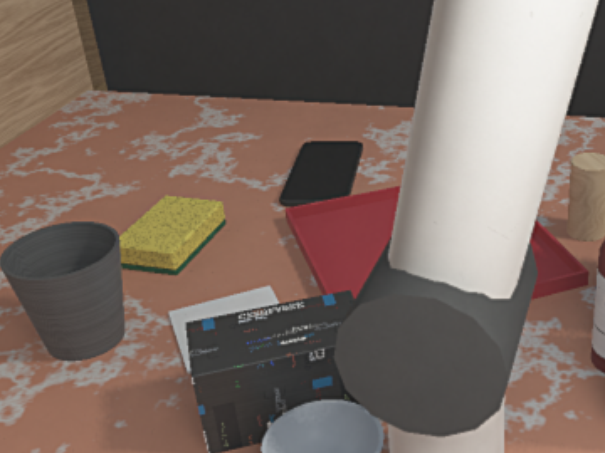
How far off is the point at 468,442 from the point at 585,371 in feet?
0.912

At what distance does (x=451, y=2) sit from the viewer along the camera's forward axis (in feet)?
1.006

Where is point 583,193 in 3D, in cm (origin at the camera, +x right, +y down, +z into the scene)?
(26.6, -3.1, 78.5)

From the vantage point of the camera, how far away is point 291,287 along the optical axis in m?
0.799

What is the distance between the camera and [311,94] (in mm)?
1275

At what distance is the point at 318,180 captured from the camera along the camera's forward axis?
96.6 centimetres

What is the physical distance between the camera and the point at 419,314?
356mm

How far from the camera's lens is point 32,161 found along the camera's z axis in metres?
1.102

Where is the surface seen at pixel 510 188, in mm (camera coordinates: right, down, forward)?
(82, -15, 332)

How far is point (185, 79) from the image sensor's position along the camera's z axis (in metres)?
1.334

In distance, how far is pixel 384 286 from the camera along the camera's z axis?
14.51 inches

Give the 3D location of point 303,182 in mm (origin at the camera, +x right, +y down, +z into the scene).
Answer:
(2, -49, 966)

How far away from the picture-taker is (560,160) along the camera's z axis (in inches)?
38.15
